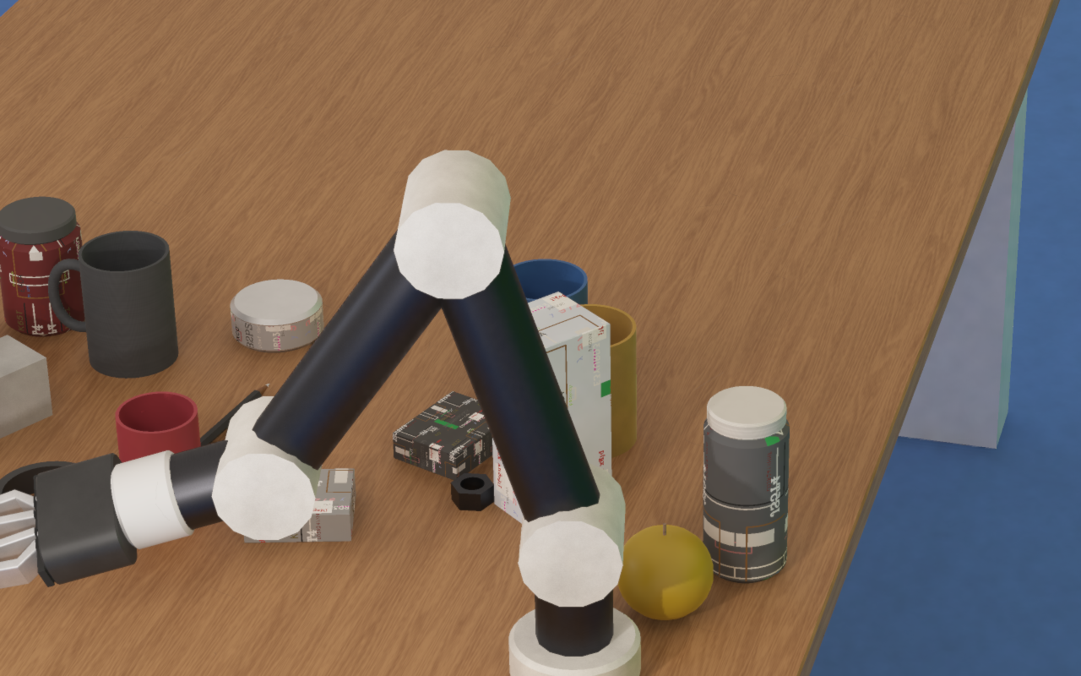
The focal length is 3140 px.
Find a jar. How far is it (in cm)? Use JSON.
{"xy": [33, 260], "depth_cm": 287.0}
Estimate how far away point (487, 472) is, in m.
2.69
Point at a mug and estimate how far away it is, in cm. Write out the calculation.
Pixel: (123, 303)
Edge pixels: (105, 234), (118, 377)
Apparent size = √((118 - 105)² + (377 - 234)²) = 144 px
Real size ≈ 13.2 cm
Depth = focal length × real size / apparent size = 3140 × 13.2 / 144 = 287.8 cm
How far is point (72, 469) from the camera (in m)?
2.40
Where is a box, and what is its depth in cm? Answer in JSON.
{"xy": [446, 437], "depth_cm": 269.2}
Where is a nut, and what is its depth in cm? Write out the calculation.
Pixel: (472, 492)
Edge pixels: (451, 492), (493, 492)
Apparent size = 493 - 451 = 42 px
Real size ≈ 3.5 cm
Depth = focal length × real size / apparent size = 3140 × 3.5 / 42 = 261.7 cm
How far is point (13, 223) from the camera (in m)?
2.87
